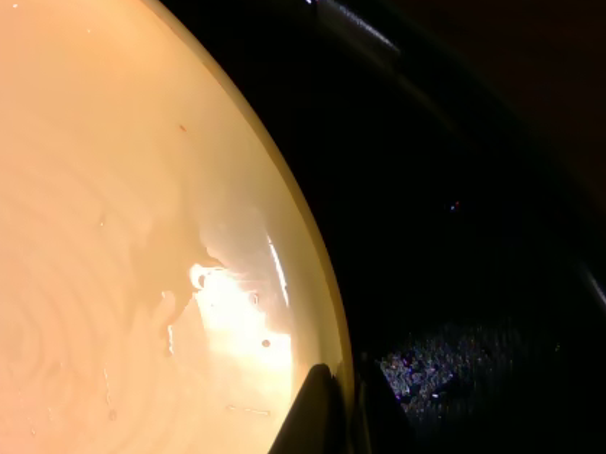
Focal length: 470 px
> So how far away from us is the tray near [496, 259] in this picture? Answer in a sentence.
The camera is 91 mm from the tray near [496, 259].
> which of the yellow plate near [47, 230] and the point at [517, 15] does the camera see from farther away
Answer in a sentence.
I think the yellow plate near [47, 230].
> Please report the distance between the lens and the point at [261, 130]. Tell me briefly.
95 mm.
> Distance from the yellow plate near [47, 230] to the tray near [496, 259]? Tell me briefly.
Roughly 96 mm in a straight line.
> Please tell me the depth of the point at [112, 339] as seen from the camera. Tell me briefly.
109 mm.
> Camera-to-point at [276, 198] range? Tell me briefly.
Looks like 94 mm.
